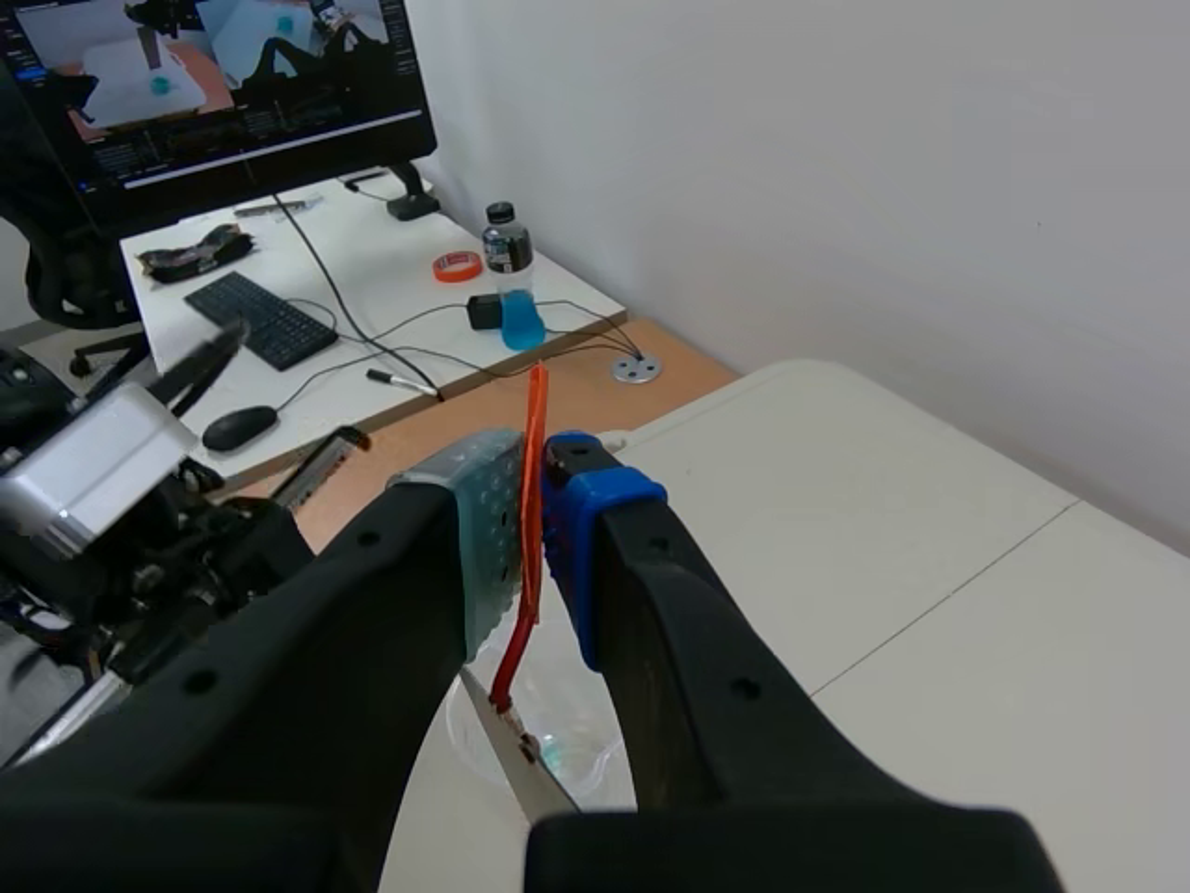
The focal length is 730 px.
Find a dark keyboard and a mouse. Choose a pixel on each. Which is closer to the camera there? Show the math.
Dark keyboard: at (268, 320), depth: about 128.2 cm
Mouse: at (238, 428), depth: about 102.9 cm
Depths: 102.9 < 128.2
Closer to the camera: mouse
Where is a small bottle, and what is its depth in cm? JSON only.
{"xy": [501, 242], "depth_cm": 103.8}
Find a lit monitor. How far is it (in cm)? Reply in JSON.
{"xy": [222, 75], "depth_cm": 119.4}
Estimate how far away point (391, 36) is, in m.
1.28
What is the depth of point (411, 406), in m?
1.07
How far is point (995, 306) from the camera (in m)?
0.66
